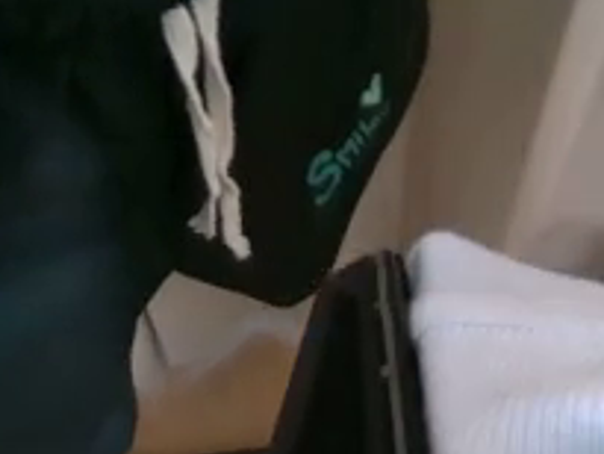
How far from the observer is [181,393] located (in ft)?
4.183

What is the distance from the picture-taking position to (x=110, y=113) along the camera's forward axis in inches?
13.43

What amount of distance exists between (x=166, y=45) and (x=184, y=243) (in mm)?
137

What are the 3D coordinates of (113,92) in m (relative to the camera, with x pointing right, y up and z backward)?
(-0.064, 0.045, -0.336)

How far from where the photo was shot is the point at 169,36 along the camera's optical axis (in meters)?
0.325

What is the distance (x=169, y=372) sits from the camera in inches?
49.53

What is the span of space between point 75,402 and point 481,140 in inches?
24.38

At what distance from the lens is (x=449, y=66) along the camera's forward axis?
875 mm

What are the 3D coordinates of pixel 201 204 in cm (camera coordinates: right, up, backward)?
(-4.2, 0.9, -41.3)

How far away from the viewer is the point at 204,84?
356 mm

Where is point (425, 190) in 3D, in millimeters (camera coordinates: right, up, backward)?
(137, 39, -1055)

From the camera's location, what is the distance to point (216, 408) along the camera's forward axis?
1261mm

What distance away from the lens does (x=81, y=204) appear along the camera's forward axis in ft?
1.161

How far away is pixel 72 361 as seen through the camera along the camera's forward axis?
411mm
